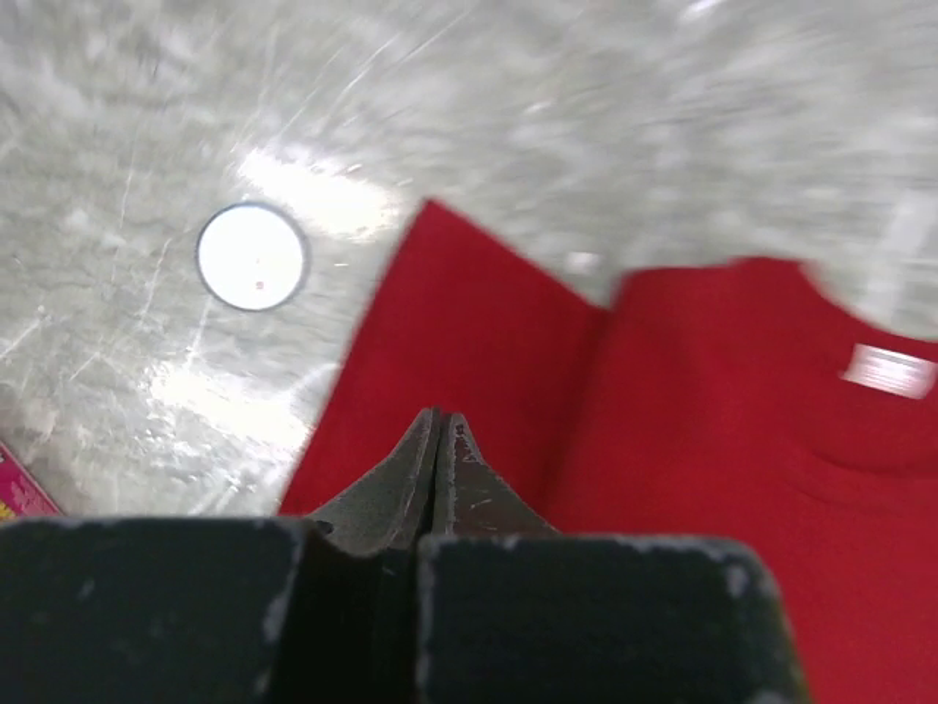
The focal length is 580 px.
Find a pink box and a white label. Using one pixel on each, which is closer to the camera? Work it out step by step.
Pink box: pixel (31, 499), depth ≈ 23.0 cm
White label: pixel (884, 370), depth ≈ 28.0 cm
Compare the depths: 23.0 < 28.0
Closer to the camera: pink box
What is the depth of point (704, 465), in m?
0.269
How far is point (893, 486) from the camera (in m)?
0.291
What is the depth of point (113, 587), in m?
0.031
